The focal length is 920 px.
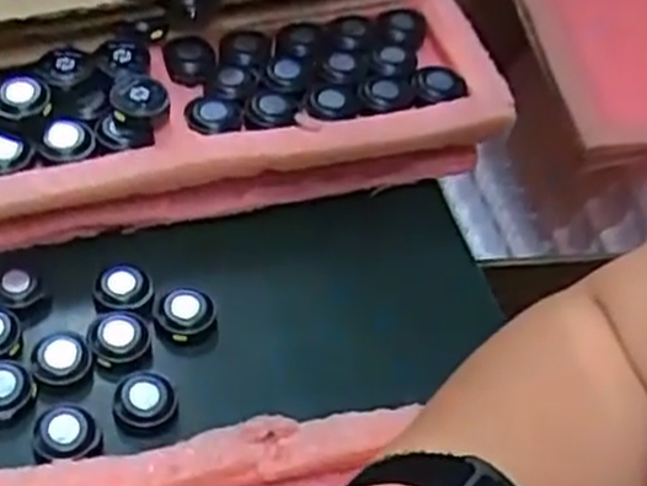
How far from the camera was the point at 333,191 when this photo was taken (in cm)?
52.6

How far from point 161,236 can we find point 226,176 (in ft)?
0.162

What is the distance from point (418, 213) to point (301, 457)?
0.197m

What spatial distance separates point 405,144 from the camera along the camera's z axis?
521 mm

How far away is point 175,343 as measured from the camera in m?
0.452

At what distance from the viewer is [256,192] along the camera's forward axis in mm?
508

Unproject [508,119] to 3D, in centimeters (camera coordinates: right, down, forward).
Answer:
(10.1, -6.7, 53.7)

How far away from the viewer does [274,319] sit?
492mm

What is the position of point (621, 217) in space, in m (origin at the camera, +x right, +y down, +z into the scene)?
(0.292, -0.023, 0.960)

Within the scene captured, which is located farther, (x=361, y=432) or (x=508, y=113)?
(x=508, y=113)

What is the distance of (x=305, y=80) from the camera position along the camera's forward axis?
0.525 m

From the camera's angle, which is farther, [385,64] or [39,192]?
[385,64]

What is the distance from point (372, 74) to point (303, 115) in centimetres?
6.3

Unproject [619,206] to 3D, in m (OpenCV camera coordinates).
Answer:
(0.292, -0.034, 0.969)

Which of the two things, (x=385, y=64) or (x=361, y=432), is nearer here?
(x=361, y=432)

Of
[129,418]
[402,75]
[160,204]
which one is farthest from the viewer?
[402,75]

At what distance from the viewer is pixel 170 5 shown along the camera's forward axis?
51.2 centimetres

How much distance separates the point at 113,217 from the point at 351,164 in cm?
13.2

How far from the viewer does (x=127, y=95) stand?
18.97 inches

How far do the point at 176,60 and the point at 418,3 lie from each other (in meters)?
0.156

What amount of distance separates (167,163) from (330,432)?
0.167 m

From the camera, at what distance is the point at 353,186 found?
529 mm

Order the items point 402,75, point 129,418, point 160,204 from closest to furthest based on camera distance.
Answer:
1. point 129,418
2. point 160,204
3. point 402,75
